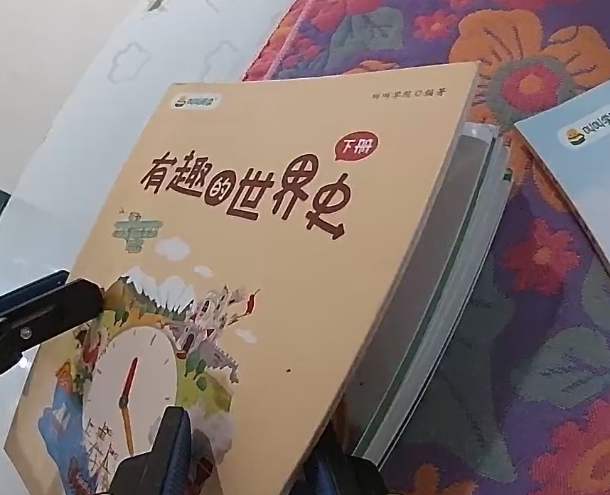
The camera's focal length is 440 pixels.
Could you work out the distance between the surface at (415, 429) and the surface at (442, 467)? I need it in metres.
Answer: 0.016 m
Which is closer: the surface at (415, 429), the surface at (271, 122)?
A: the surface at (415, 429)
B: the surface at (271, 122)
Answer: A: the surface at (415, 429)
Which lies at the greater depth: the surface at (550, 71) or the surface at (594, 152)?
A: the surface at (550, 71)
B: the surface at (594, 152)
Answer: A: the surface at (550, 71)
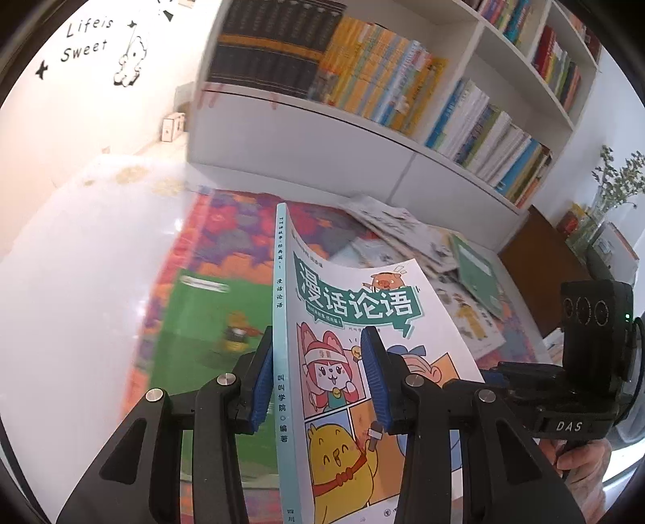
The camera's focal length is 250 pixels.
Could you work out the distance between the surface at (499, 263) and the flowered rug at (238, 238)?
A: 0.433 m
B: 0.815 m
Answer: B: 0.815 m
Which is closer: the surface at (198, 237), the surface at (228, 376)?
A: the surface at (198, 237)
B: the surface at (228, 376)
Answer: B: the surface at (228, 376)
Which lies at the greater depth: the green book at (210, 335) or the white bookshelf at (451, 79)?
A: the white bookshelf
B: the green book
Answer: A: the white bookshelf
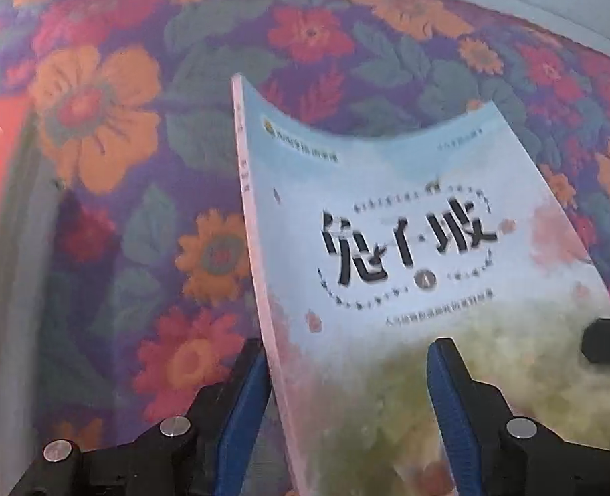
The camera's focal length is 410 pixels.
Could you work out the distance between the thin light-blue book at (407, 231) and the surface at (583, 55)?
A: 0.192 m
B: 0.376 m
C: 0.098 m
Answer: B: 0.376 m
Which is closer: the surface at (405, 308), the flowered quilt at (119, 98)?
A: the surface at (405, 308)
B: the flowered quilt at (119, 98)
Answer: A: the surface at (405, 308)
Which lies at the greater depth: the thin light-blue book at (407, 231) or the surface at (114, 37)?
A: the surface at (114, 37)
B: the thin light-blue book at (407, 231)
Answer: A: the surface at (114, 37)
